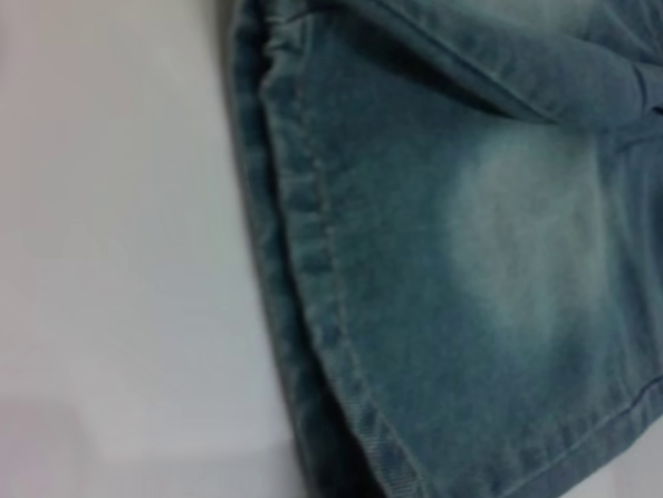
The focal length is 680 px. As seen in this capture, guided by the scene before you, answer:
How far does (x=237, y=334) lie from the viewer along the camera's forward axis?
0.179 m

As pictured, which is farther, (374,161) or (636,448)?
(636,448)

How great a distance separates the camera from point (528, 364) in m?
0.282

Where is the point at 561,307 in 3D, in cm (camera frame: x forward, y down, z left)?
(31.1, 2.6, -10.4)

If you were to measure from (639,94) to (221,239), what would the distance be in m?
0.259

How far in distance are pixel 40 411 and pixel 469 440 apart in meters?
0.154

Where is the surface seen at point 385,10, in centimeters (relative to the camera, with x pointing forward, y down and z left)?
(20.3, -7.1, -1.6)

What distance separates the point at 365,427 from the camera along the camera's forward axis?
0.660ft

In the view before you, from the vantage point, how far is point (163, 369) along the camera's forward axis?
162 millimetres

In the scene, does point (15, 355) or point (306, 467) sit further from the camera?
point (306, 467)

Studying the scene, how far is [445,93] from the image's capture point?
26.0 centimetres

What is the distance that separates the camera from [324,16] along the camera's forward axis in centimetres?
20.4

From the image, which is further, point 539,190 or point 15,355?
point 539,190

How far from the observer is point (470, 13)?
0.241 meters

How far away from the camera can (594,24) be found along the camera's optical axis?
38.2 centimetres

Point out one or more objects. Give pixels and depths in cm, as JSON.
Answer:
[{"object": "shorts", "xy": [505, 231], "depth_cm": 28.3}]

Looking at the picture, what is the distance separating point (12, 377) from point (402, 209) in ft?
0.440

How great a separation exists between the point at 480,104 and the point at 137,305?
0.572 feet
